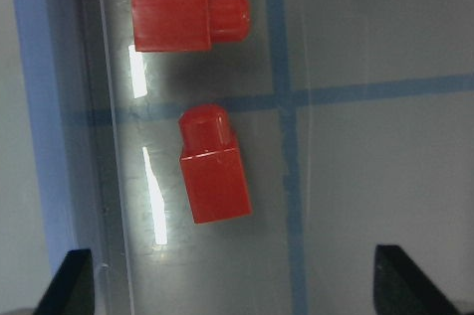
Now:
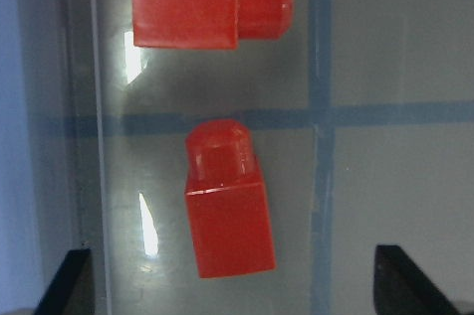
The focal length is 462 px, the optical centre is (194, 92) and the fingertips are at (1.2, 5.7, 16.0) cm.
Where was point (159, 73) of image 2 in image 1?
[156, 72]
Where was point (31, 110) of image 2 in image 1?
[62, 105]
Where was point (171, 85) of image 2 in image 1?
[166, 81]
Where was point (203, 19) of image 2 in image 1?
[184, 29]
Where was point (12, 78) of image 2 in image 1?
[49, 80]
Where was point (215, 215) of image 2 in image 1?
[203, 174]
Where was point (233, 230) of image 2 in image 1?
[217, 185]
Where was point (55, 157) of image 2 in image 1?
[81, 141]
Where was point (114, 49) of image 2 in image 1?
[121, 55]
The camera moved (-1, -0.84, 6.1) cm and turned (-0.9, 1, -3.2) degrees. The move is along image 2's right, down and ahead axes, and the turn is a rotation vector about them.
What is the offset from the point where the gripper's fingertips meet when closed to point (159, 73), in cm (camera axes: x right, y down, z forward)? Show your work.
In image 1: (156, 72)
Lens distortion: small, but there's too little parallax to triangulate reliably
Depth: about 20.2 cm
Right of the camera = (x - centre x) * depth / focal length = (159 - 194) * 20.2 / 462 = -1.5 cm
Down from the camera = (y - centre y) * depth / focal length = (73 - 92) * 20.2 / 462 = -0.8 cm
From the fingertips = (right, down, depth) - fingertips = (-1.5, -0.8, 20.2) - (1.2, 5.7, 16.0) = (-2.7, -6.5, 4.2) cm
If I closed now, would that point be between the fingertips? no
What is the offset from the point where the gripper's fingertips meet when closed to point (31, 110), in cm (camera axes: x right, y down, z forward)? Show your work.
In image 1: (62, 105)
Lens distortion: small
Corrected for the turn = (62, 105) rotated by (0.9, -1, 3.2) degrees = (53, 90)
Parallax in x = 53 - 31 = 22 px
Pixels from centre = 53 - 194 = -141 px
Depth = (focal length * move right - pixels from centre * move ahead) / parallax = (462 * (-1) - (-141) * 6.1) / 22 = (-462 - (-860.1)) / 22 = 398.1 / 22 = 18.1 cm
Right of the camera = (x - centre x) * depth / focal length = (31 - 194) * 18.1 / 462 = -6.4 cm
Down from the camera = (y - centre y) * depth / focal length = (110 - 92) * 18.1 / 462 = 0.7 cm
From the fingertips = (right, down, depth) - fingertips = (-6.4, 0.7, 18.1) - (1.2, 5.7, 16.0) = (-7.6, -5.0, 2.1) cm
If I closed now, would that point be between the fingertips? no
